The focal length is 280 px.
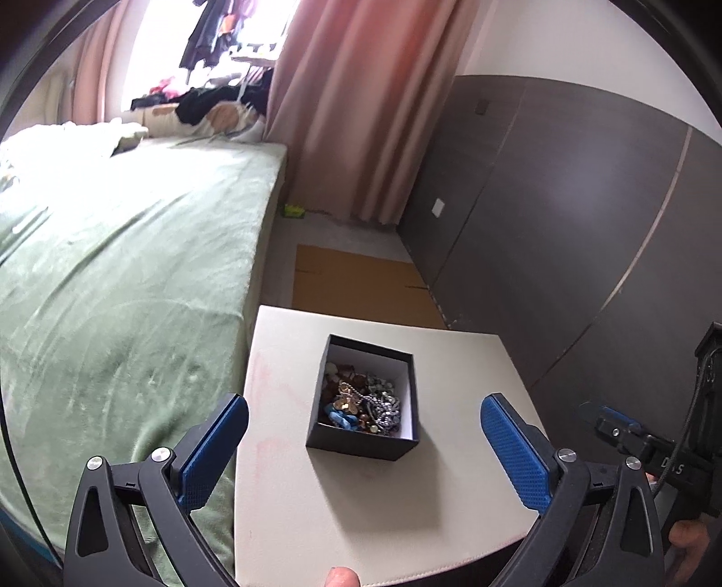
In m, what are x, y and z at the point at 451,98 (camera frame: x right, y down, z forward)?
(0.514, -1.261, 1.205)

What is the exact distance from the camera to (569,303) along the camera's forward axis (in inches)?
25.09

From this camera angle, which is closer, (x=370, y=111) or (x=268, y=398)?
(x=268, y=398)

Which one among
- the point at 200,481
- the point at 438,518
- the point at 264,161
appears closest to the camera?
the point at 200,481

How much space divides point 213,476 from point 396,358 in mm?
274

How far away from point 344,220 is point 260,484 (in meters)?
1.691

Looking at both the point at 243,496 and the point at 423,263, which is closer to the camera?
the point at 243,496

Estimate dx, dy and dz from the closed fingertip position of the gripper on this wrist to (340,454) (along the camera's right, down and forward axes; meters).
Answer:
(-0.024, 0.112, 0.135)

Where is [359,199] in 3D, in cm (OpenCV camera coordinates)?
(-2.2, -69.8, 159.8)

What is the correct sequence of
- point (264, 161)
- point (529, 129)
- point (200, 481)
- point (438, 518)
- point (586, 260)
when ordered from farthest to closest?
point (264, 161) > point (529, 129) > point (586, 260) > point (438, 518) > point (200, 481)

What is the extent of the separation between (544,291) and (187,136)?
188.3 cm

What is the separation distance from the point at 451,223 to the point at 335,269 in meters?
0.600

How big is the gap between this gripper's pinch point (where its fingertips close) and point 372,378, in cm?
18.7

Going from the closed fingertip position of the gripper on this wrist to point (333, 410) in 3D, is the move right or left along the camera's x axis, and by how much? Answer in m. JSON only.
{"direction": "left", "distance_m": 0.029}

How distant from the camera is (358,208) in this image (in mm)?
1639

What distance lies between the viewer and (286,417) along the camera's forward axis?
0.277m

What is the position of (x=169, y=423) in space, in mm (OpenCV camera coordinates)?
(-199, 113, 218)

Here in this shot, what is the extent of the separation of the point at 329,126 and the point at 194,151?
72.9 centimetres

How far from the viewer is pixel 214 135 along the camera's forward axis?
3.750 feet

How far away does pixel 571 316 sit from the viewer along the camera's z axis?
0.628 meters

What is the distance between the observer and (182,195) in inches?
22.89

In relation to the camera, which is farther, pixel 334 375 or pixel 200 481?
pixel 334 375

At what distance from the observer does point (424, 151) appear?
1.470 meters

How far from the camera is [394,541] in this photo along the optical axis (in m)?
0.203

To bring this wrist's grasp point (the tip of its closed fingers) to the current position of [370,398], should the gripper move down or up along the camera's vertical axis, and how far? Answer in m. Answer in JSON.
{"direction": "down", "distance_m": 0.057}

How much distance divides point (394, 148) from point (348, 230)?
1.874ft

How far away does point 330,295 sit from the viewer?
1.150 meters
